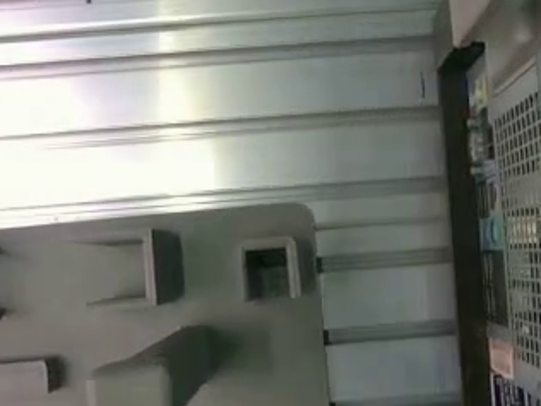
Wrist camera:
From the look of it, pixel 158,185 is 38 cm from the camera.
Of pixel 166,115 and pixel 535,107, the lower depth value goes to pixel 535,107.
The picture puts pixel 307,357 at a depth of 36 cm.
